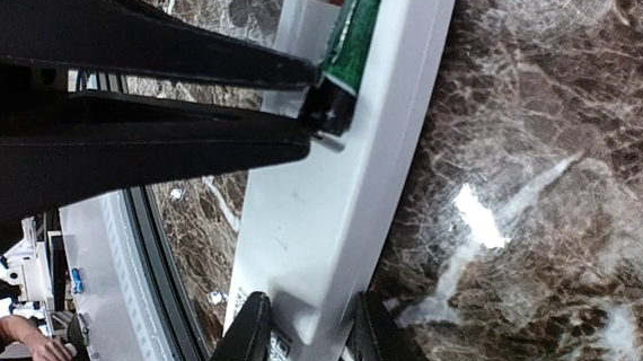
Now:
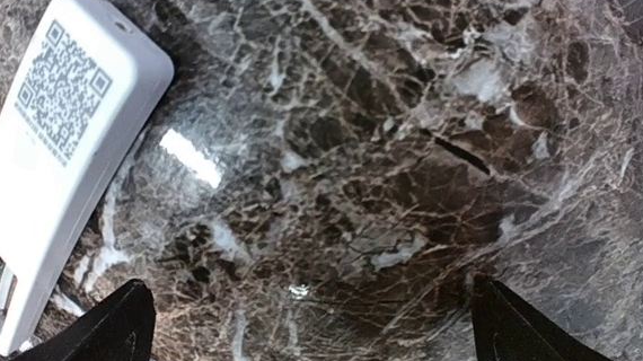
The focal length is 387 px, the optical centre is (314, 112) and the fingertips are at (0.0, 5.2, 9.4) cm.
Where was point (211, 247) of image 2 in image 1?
[596, 341]
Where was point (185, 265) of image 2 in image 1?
[544, 354]
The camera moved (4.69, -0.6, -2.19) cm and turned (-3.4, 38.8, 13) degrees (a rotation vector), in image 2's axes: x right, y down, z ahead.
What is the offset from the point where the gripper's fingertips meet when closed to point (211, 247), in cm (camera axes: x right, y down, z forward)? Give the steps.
Match in image 1: (596, 341)
Lens distortion: too large to triangulate
Depth by eye ~ 10.3 cm
Right of the camera ~ -2.9 cm
Down from the camera ~ 3.8 cm
From the fingertips = (right, down, depth) - fingertips = (-2.9, 3.8, 10.3) - (0.0, 5.2, 9.4) = (-2.9, -1.4, 0.9) cm
Between the fingers? maybe
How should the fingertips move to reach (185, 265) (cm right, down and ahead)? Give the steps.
Match in image 1: (544, 354)
Lens distortion: too large to triangulate
Depth by eye ~ 10.5 cm
Right of the camera ~ -3.8 cm
Down from the camera ~ 4.6 cm
From the fingertips = (right, down, depth) - fingertips = (-3.8, 4.6, 10.5) - (0.0, 5.2, 9.4) = (-3.8, -0.6, 1.1) cm
Between the fingers? maybe
